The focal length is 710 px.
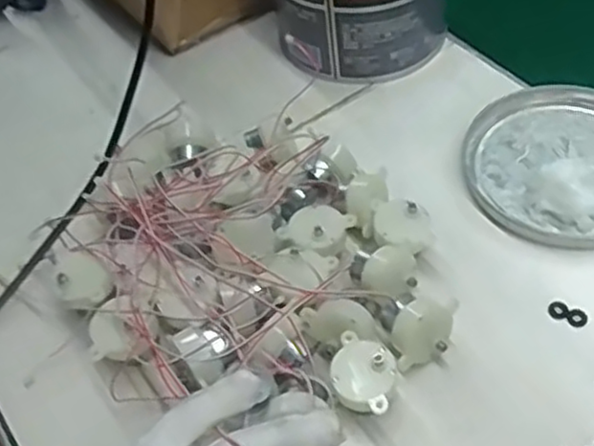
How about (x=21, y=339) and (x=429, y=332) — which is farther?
(x=21, y=339)

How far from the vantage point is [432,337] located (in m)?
0.357

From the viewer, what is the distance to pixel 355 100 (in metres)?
0.501

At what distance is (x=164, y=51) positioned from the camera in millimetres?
548

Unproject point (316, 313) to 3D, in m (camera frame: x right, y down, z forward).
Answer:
(0.011, 0.046, 0.367)

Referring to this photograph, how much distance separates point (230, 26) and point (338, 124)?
0.453 ft

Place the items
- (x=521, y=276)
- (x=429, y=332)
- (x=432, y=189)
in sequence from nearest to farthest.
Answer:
(x=429, y=332) → (x=521, y=276) → (x=432, y=189)

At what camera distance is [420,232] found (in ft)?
1.297

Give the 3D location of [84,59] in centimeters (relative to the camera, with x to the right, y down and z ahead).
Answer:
(-16.1, -12.6, 57.1)

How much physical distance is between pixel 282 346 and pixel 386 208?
10.3cm

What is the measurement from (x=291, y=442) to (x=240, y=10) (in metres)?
0.366

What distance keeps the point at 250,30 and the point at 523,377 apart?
0.351 meters

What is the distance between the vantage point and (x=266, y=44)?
1.905 feet

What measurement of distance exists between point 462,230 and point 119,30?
325 mm

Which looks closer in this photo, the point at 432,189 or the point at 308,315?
the point at 308,315

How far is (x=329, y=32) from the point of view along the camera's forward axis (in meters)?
0.483

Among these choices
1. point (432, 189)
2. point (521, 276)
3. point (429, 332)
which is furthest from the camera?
point (432, 189)

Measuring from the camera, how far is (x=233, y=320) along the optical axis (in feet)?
1.177

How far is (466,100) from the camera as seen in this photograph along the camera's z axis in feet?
1.559

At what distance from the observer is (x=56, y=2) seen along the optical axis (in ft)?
2.002

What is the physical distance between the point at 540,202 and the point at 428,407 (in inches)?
5.79

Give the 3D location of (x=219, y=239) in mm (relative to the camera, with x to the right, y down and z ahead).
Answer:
(-38, 8, 374)
